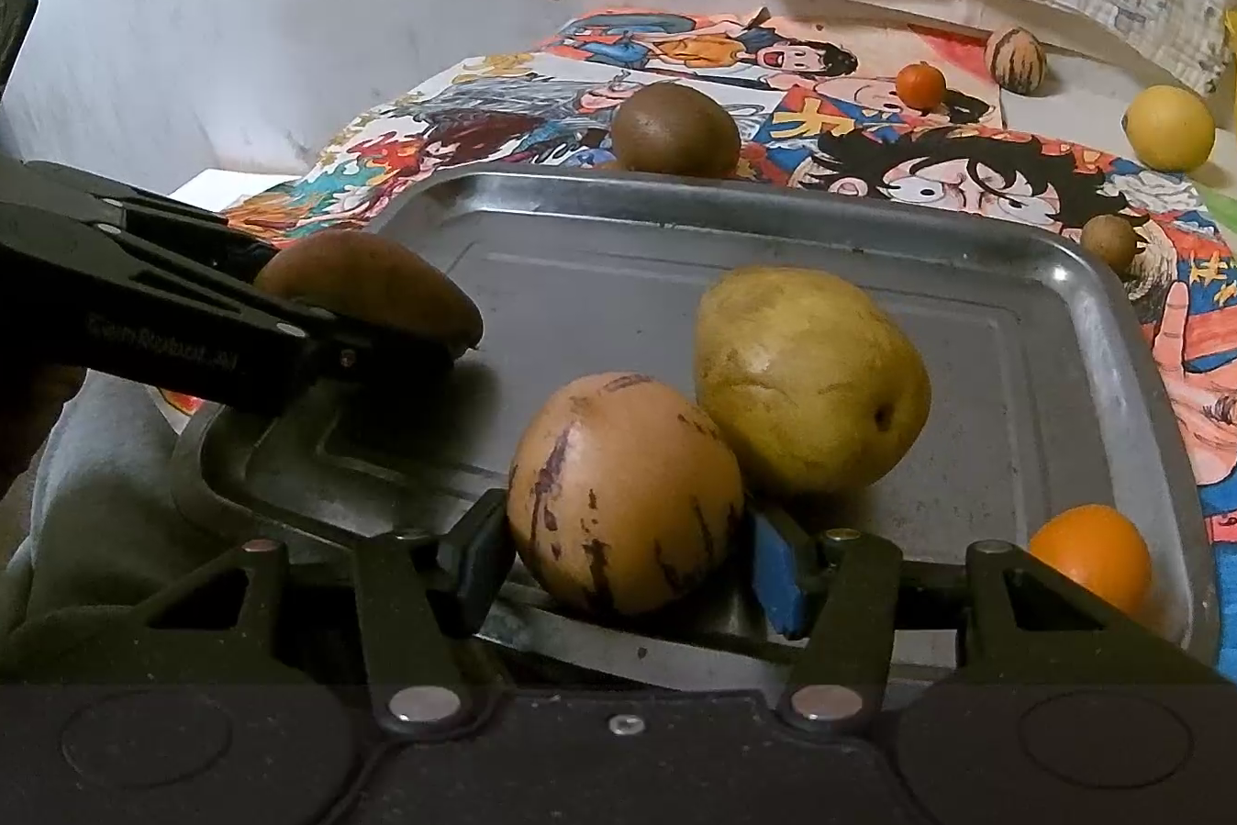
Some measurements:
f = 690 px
1. If the gripper always grabs whichever remaining object is closest to the camera, would it grab the brown round fruit at (627, 484) later than the brown kiwi-like fruit at (667, 128)?
A) no B) yes
A
2. Suppose a lens blur is added that grows stronger with distance from the camera. Which of the brown kiwi-like fruit at (667, 128) or the brown round fruit at (627, 484) would be less blurred?
A) the brown kiwi-like fruit B) the brown round fruit
B
